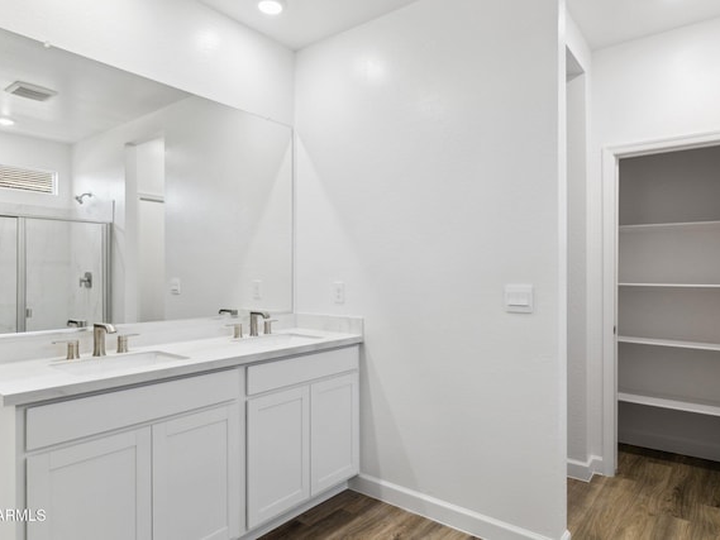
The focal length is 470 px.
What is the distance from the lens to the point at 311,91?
292 cm

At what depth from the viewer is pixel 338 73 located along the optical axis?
2795 mm

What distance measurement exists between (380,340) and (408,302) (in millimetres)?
276

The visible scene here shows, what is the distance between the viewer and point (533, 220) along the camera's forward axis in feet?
6.89

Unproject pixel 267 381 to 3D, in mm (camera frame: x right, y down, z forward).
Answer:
(-414, 498, 2119)

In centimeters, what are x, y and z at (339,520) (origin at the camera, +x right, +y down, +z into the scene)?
(-10, 126, 239)

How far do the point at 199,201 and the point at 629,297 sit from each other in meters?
3.02

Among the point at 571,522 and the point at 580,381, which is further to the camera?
the point at 580,381

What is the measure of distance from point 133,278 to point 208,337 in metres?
0.51

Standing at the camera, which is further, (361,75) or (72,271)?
(361,75)

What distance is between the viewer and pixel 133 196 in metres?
2.26

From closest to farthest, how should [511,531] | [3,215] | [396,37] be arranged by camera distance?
1. [3,215]
2. [511,531]
3. [396,37]

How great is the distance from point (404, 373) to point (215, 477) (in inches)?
41.5

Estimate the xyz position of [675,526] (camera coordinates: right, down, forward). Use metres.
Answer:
(1.55, 1.26, 2.33)

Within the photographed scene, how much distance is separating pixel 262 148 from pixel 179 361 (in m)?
1.43

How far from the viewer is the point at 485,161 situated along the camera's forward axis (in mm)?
2239

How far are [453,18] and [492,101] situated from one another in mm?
501

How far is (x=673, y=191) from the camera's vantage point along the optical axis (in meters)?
3.36

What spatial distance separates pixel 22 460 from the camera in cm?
138

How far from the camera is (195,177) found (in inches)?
99.9

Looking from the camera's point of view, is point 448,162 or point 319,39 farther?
point 319,39

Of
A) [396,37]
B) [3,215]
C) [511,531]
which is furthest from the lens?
[396,37]

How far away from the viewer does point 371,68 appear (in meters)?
2.65
